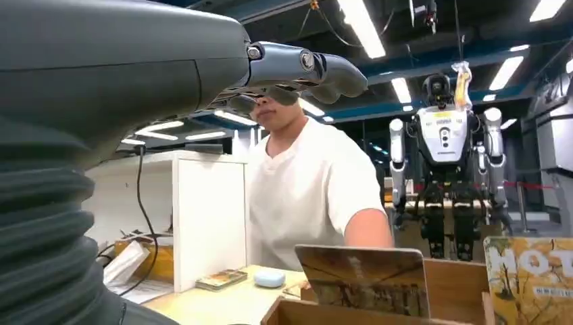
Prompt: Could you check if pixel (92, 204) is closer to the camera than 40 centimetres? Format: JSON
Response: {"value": false}

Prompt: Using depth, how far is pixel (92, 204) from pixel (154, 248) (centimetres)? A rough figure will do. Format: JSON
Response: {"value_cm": 56}

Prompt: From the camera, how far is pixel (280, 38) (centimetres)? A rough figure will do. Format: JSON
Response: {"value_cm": 343}

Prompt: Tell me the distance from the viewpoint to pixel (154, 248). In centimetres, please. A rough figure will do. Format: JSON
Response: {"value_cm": 58}

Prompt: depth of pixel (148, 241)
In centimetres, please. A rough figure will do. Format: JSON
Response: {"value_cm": 60}

